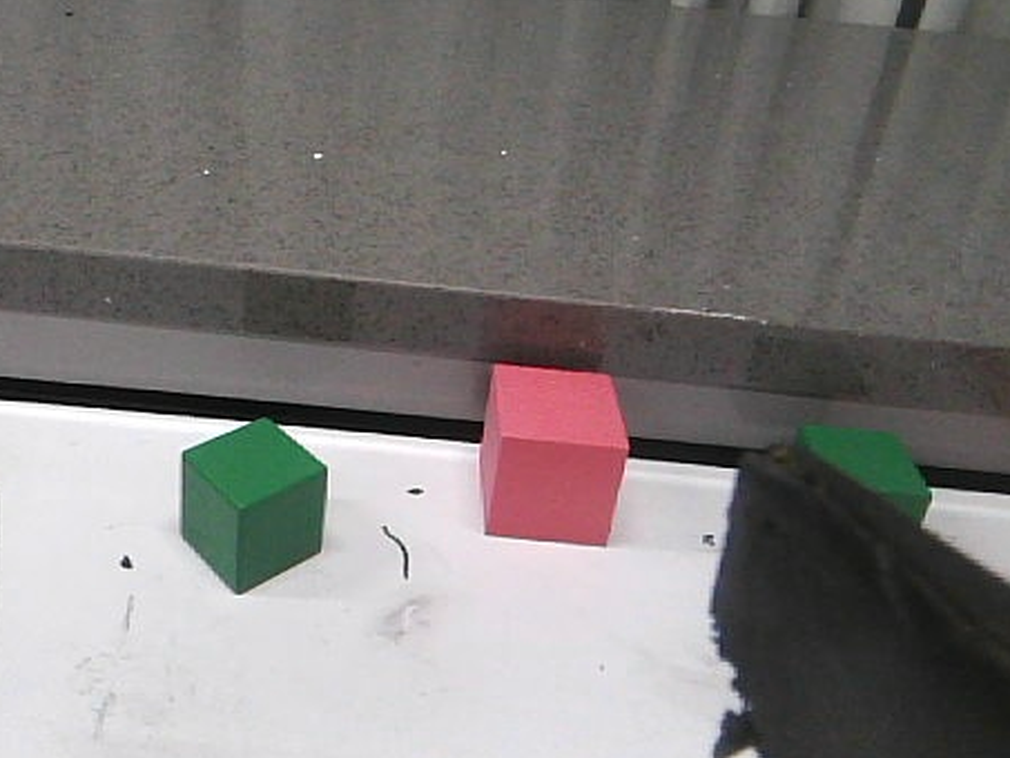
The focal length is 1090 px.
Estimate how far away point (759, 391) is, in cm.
56.5
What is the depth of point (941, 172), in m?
0.755
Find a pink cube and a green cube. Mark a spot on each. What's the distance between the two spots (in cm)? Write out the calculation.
Pink cube: at (558, 442), depth ≈ 50.0 cm
Green cube: at (255, 487), depth ≈ 47.1 cm
Gap in the image plane ≈ 13.6 cm
Depth gap = 50.0 − 47.1 = 2.9 cm
Total distance = √(gap in the image plane² + depth gap²) = √(13.6² + 2.9²) = 13.9 cm
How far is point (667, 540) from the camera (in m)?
0.538
